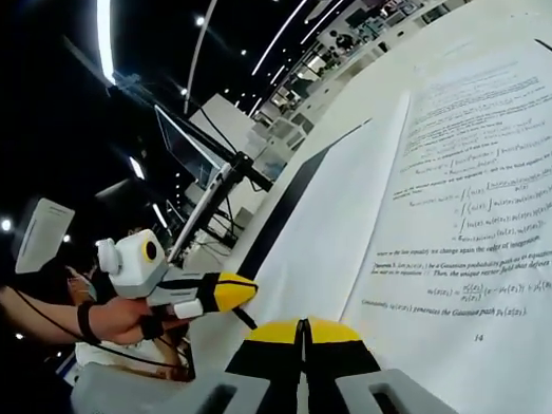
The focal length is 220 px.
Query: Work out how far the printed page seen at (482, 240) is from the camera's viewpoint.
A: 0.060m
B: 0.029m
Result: A
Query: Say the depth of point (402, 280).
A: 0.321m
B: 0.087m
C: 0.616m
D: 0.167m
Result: B
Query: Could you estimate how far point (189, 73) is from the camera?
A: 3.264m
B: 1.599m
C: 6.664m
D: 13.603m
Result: A
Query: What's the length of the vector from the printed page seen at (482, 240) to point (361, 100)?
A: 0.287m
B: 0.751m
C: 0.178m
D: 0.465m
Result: D
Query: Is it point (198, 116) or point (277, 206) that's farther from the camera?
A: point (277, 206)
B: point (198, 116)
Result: B
